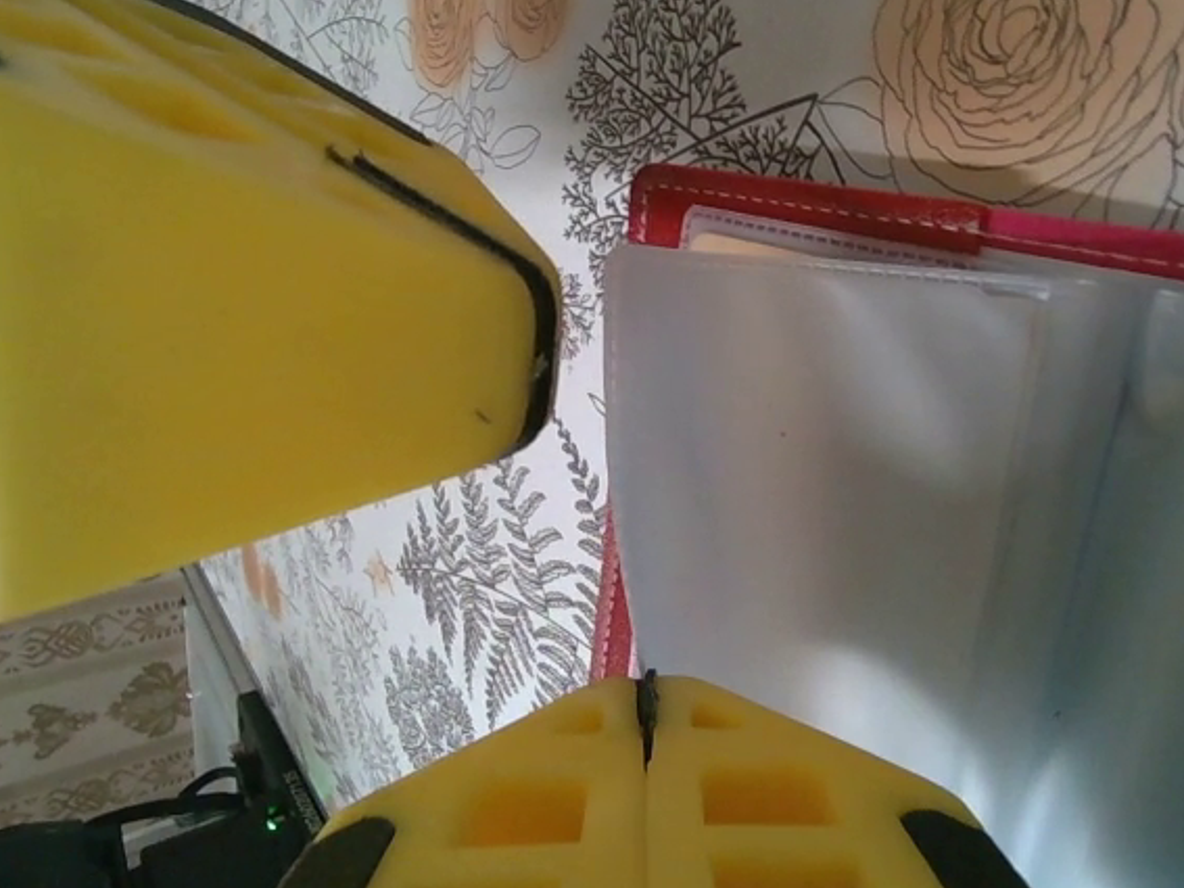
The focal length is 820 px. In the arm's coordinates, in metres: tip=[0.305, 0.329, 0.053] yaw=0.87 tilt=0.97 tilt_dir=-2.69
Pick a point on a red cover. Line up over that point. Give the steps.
Red cover: at (667, 191)
Going straight down, the gripper lands at: (838, 646)
Gap right in the image ≈ -0.035 m
Gap up in the image ≈ 0.068 m
Image right, in the arm's axes = (cos(yaw), sin(yaw)) = (cos(0.87), sin(0.87)) = (0.645, 0.764)
Image up, in the arm's axes = (-sin(yaw), cos(yaw)) = (-0.764, 0.645)
Move = gap right * image right + gap up * image up = -0.035 * (0.645, 0.764) + 0.068 * (-0.764, 0.645) = (-0.075, 0.017) m
Goal = tip + move = (0.305, 0.329) + (-0.075, 0.017) = (0.230, 0.346) m
Distance to move = sqrt((-0.075)^2 + 0.017^2) = 0.077 m
Lined up before moving (within 0.02 m)? 0.077 >= 0.02, so no
